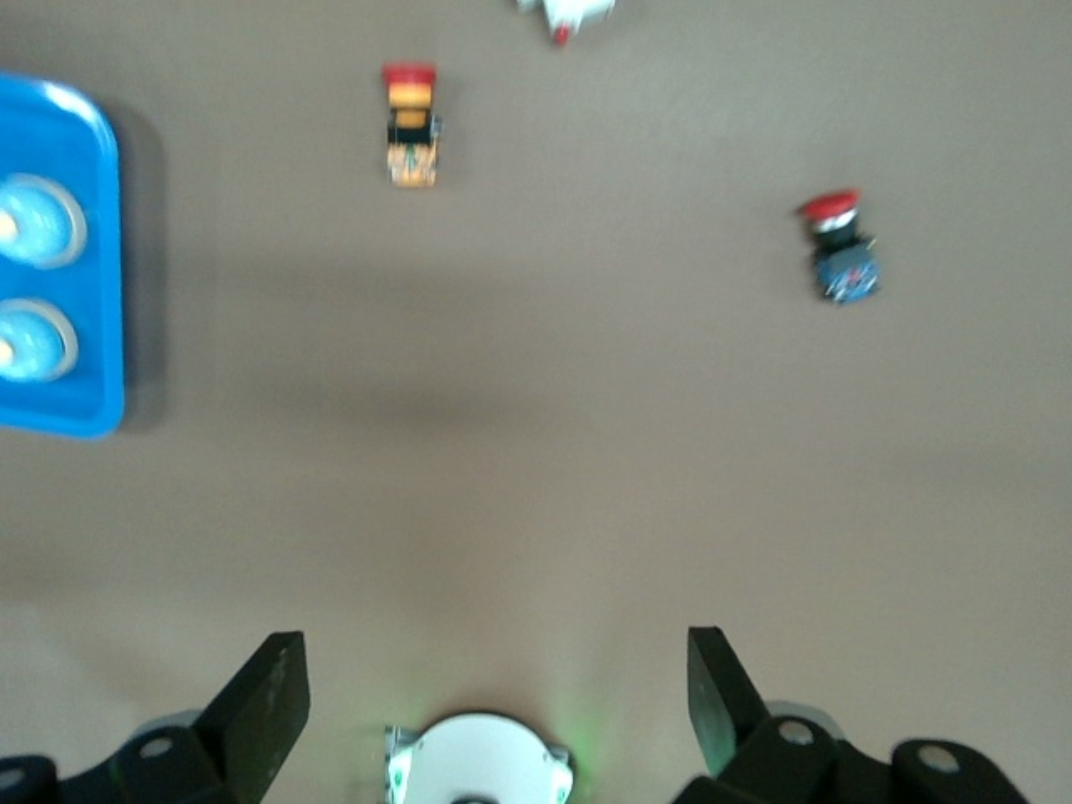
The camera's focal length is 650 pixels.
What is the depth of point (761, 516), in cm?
57.1
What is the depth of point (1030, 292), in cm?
50.4
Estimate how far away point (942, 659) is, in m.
0.618
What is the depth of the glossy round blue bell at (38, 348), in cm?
50.6
